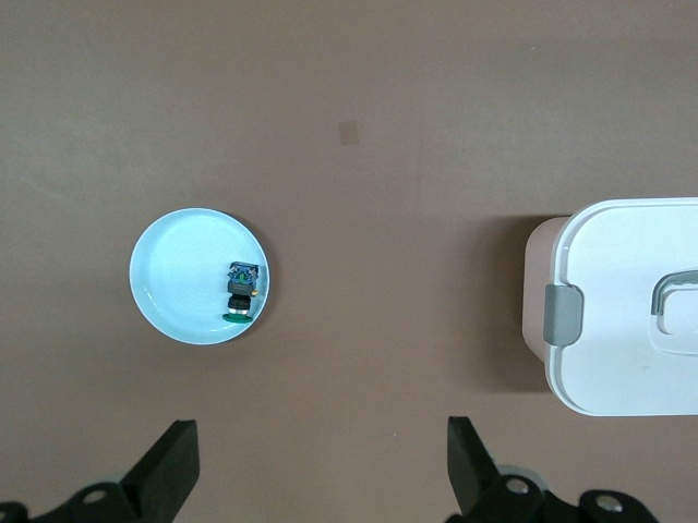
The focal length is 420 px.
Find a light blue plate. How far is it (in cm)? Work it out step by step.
Position in the image: (182, 256)
Endpoints: (130, 276), (268, 276)
Size in the image = 268 - 130 = 138 px
Physical size ~ 18.4 cm
Distance from the camera = focal length * physical size / size in the image = 420 * 18.4 / 138 = 56.0 cm
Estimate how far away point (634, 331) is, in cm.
43.9
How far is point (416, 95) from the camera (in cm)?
55.5
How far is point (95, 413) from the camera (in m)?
0.60
